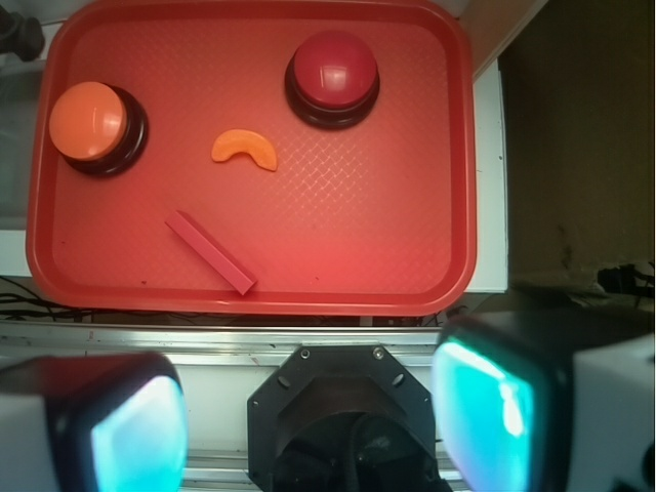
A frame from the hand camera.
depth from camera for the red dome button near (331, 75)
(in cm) The distance from the camera to the red dome button near (331, 75) is 29 centimetres.
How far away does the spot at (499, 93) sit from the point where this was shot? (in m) Measured from the camera, the spot at (499, 93) is 0.33 metres away.
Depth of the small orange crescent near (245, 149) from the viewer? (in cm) Along the camera's viewing axis, the small orange crescent near (245, 149) is 31 centimetres out.
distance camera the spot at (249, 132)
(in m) Along the camera's viewing axis, the spot at (249, 132) is 0.31 metres out.
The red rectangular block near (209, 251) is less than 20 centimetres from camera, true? No.
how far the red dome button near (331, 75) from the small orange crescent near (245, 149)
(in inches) Between the red dome button near (331, 75) and the small orange crescent near (245, 149), the distance is 4 inches.
